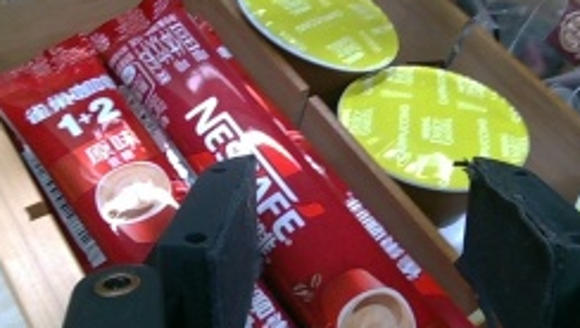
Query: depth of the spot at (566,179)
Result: 16.0 centimetres
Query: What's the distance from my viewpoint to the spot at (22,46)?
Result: 15.6 centimetres
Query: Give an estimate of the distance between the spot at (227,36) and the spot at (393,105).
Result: 5.3 centimetres
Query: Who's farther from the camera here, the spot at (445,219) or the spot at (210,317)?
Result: The spot at (445,219)
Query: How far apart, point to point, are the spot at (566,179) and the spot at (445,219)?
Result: 5.0 centimetres
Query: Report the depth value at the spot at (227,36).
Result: 15.4 centimetres
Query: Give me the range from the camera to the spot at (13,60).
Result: 15.7 centimetres
